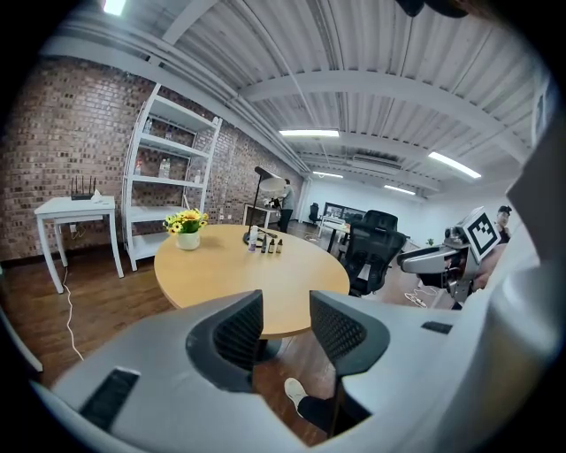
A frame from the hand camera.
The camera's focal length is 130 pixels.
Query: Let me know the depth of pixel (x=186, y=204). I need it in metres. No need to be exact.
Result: 1.90 metres.
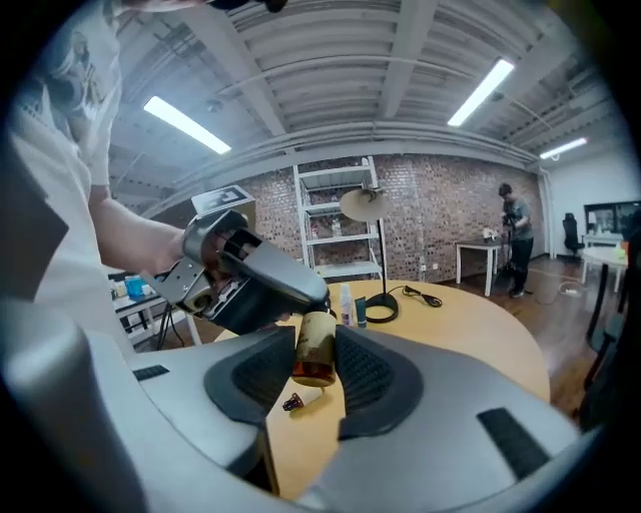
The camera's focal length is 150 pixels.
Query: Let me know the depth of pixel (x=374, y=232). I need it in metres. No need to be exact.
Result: 1.85 metres.
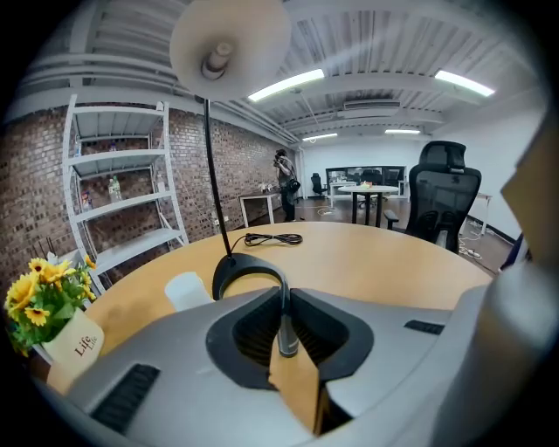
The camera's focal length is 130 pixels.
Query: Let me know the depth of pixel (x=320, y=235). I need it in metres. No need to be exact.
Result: 0.46 metres.
